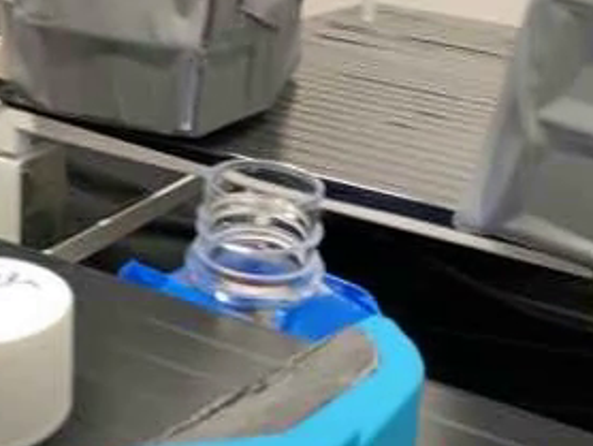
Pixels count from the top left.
So how far is point column 589, row 225 from the bottle located at column 259, row 233?
=> 105 millimetres.
Depth to point column 205, row 5, please.
=> 347 millimetres.
